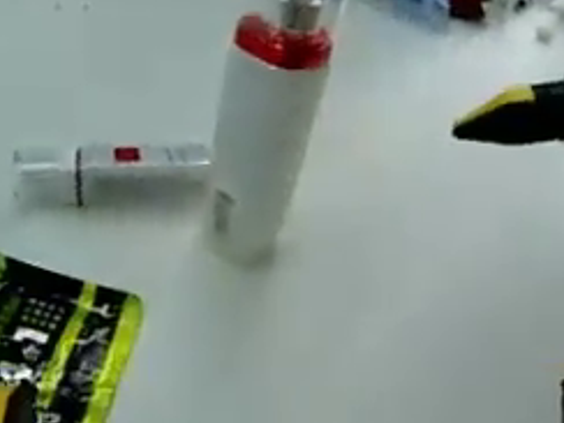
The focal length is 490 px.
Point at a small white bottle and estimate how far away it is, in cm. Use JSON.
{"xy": [278, 58], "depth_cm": 20.0}
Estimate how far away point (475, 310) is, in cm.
27.9
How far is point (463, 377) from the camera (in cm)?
23.6
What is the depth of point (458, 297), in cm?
28.6
